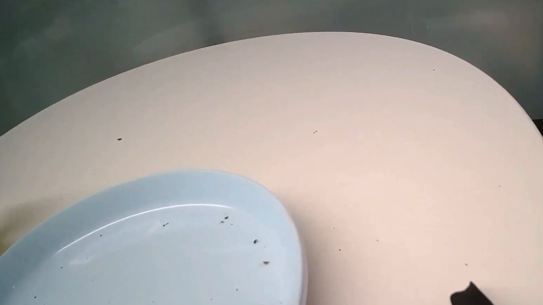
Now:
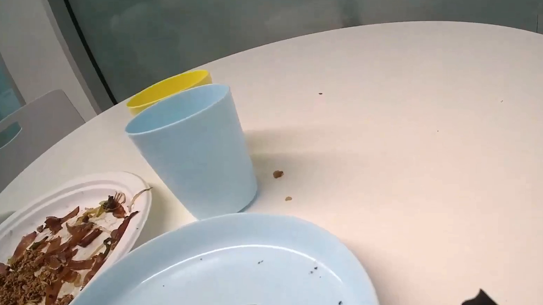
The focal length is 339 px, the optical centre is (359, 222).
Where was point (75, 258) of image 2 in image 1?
out of view
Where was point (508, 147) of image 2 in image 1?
[295, 206]
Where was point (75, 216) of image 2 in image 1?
out of view
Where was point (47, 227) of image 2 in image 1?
out of view
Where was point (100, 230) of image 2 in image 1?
out of view
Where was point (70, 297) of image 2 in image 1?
out of view
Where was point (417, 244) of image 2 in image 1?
out of view
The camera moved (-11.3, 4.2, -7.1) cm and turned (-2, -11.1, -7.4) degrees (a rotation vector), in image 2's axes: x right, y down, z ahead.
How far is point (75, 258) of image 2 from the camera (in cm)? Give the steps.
Same point in image 1: out of view, so can't triangulate
Depth by eye ≈ 25.6 cm
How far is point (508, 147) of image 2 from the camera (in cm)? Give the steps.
Same point in image 1: (295, 206)
Lens distortion: small
With the camera's turn undone = (295, 206) rotated by (2, 11.1, 7.4) degrees = (364, 191)
Shift in x = 364 − 508 = -144 px
Pixels from centre = 364 − 359 = 5 px
Depth = (focal length × move right − pixels from centre × move ahead) ÷ shift = (339 × (-11.3) − 5 × (-7.1)) ÷ (-144) = (-3830.7 − (-35.5)) ÷ (-144) = -3795.2 ÷ (-144) = 26.4 cm
